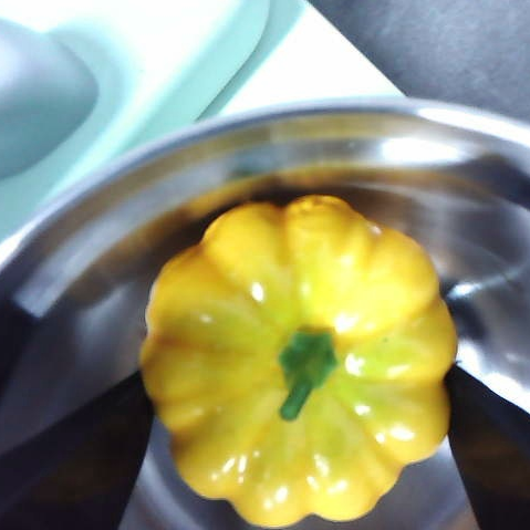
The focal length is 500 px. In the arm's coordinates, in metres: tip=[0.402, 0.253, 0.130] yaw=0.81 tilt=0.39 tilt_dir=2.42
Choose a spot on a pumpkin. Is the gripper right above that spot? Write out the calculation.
Pumpkin: pixel (304, 357)
Going straight down, the gripper lands at: (300, 382)
Gap right in the picture ≈ 0.001 m
Gap up in the picture ≈ 0.011 m
Picture right, in the arm's axes = (cos(yaw), sin(yaw)) = (cos(0.81), sin(0.81)) = (0.689, 0.724)
Picture up, in the arm's axes = (-sin(yaw), cos(yaw)) = (-0.724, 0.689)
Move = gap right · picture right + gap up · picture up = 0.001 · (0.689, 0.724) + 0.011 · (-0.724, 0.689) = (-0.007, 0.008) m
Target = tip + move = (0.402, 0.253) + (-0.007, 0.008) = (0.395, 0.261) m
Distance to move = √((-0.007)² + 0.008²) = 0.011 m
Lined up (within 0.02 m)? 0.011 < 0.02, so yes
